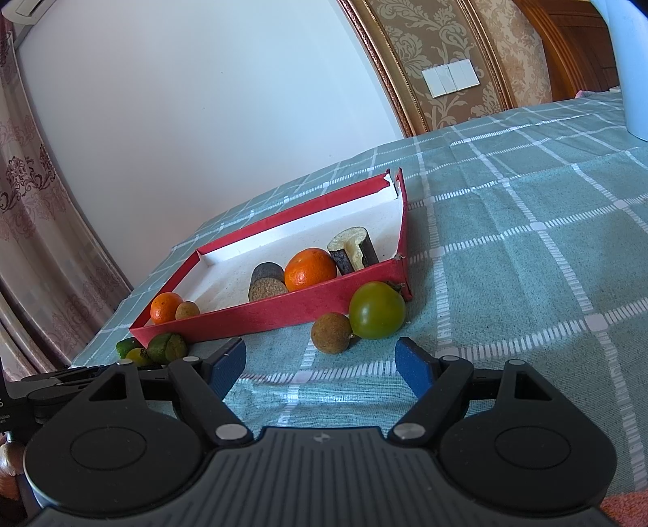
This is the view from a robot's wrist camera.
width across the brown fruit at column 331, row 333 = 2.6 centimetres
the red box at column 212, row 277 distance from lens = 40.8 centimetres
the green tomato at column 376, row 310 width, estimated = 3.3 centimetres
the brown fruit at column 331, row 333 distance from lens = 18.1 centimetres
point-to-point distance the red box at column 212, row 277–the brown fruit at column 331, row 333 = 27.9 centimetres
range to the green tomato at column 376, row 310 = 16.8 centimetres
